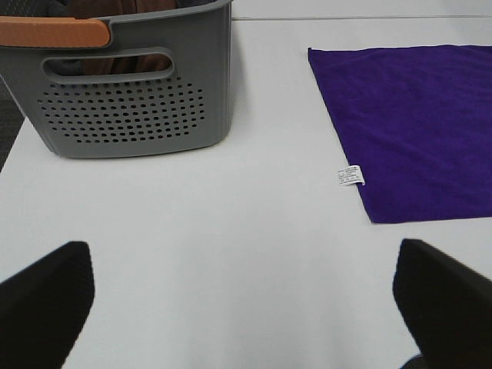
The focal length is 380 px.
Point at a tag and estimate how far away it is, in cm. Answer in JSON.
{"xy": [351, 175], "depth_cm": 45.5}
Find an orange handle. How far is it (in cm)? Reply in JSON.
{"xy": [54, 32], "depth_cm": 31.4}
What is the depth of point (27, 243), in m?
0.40
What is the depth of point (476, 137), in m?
0.51
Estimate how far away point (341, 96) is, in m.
0.55
